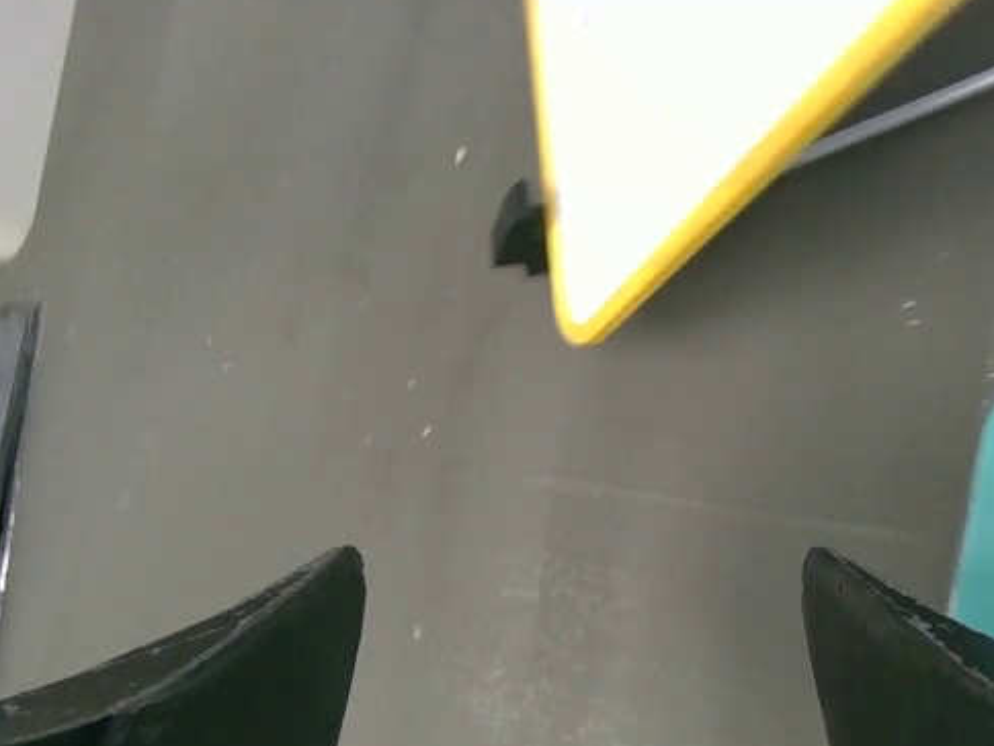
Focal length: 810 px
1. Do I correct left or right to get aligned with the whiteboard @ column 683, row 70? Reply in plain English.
Right.
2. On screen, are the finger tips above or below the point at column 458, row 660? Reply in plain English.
The finger tips appear above the point at column 458, row 660 in the picture.
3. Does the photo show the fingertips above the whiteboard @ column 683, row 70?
No.
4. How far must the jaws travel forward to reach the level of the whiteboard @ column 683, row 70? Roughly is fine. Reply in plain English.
That'd be 9 cm.
